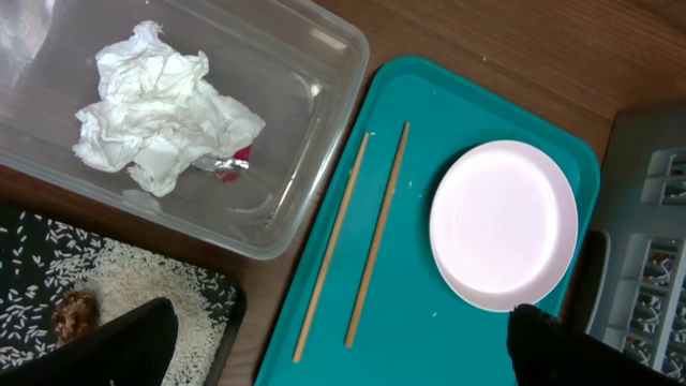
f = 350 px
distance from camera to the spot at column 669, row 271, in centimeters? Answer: 33.4 cm
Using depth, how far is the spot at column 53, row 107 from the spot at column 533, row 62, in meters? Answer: 0.499 m
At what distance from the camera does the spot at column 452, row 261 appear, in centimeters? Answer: 37.9 cm
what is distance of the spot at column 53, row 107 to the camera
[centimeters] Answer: 30.1 cm
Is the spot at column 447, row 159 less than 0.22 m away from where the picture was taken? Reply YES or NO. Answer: NO
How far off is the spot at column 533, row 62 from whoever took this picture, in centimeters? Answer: 41.1 cm
